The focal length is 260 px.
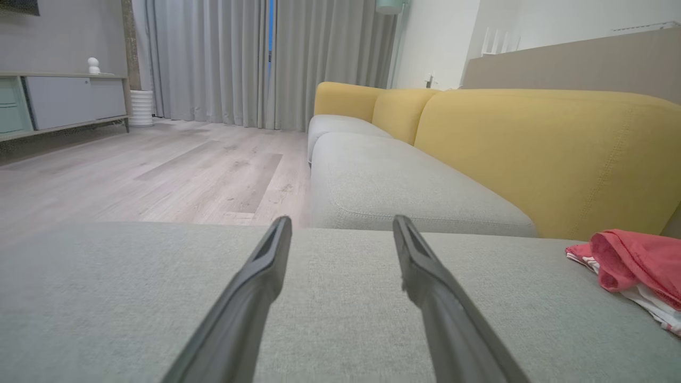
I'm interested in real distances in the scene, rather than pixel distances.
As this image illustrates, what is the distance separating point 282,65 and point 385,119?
180.1cm

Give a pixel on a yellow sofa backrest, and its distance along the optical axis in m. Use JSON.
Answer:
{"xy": [532, 149], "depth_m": 0.731}

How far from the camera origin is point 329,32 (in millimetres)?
3079

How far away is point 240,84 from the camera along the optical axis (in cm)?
319.0

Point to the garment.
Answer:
[633,260]

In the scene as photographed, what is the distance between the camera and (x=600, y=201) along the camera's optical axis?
575 mm

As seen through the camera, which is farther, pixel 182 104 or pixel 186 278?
pixel 182 104

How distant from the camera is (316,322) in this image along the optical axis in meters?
0.224

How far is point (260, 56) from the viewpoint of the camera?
3.105 meters

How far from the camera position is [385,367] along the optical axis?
192mm

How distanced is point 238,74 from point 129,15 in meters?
1.124

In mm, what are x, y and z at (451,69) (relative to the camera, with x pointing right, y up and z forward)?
(778, 930, 1793)

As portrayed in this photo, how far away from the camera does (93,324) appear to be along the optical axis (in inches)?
7.77

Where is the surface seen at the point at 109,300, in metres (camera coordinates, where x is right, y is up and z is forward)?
(-0.205, -0.087, 0.223)

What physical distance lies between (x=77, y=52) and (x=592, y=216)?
3347mm

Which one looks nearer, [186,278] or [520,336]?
[520,336]

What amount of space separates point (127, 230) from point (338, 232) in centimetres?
29.1

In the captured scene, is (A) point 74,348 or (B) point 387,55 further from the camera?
(B) point 387,55

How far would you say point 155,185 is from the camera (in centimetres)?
133.4
